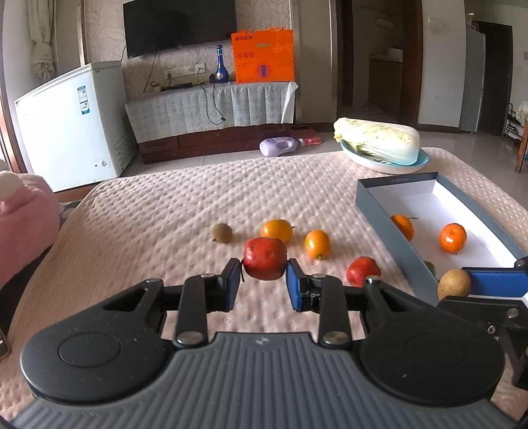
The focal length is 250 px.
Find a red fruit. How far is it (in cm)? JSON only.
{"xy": [264, 259], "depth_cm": 14.3}
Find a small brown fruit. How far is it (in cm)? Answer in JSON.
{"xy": [222, 234], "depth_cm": 30.4}
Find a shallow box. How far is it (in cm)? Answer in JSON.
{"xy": [428, 197], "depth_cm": 36.3}
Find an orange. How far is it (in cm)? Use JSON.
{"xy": [453, 237], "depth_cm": 23.7}
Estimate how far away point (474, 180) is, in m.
0.410
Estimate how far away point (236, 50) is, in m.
1.380
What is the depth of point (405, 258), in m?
0.235
